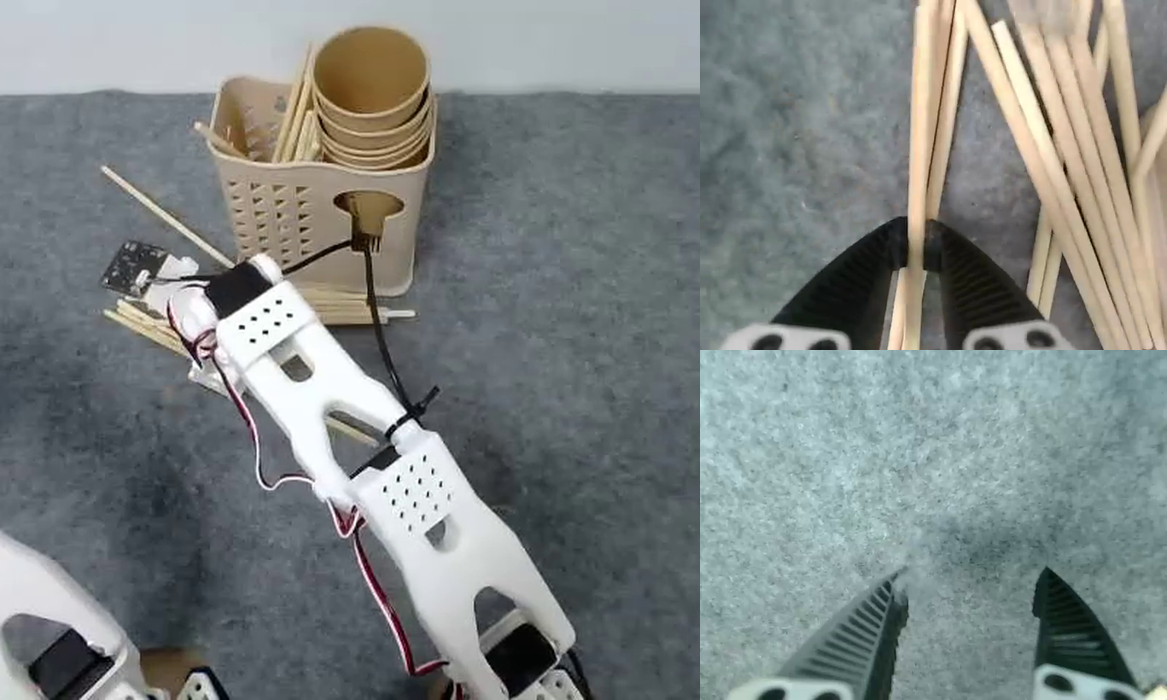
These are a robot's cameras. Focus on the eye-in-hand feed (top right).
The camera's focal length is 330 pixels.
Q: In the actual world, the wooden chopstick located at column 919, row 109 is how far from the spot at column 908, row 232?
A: Between the wooden chopstick located at column 919, row 109 and the spot at column 908, row 232, the distance is 4.3 cm.
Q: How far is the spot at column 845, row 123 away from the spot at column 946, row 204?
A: The estimated distance from the spot at column 946, row 204 to the spot at column 845, row 123 is 4.7 cm.
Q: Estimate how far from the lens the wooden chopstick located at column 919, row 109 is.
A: The distance from the camera to the wooden chopstick located at column 919, row 109 comes out to 10.9 cm.
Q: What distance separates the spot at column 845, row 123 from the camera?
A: The camera is separated from the spot at column 845, row 123 by 11.3 cm.
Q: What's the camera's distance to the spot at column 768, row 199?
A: From where the picture was taken, the spot at column 768, row 199 is about 11.8 cm away.
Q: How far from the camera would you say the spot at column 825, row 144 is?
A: The spot at column 825, row 144 has a depth from the camera of 11.4 cm.
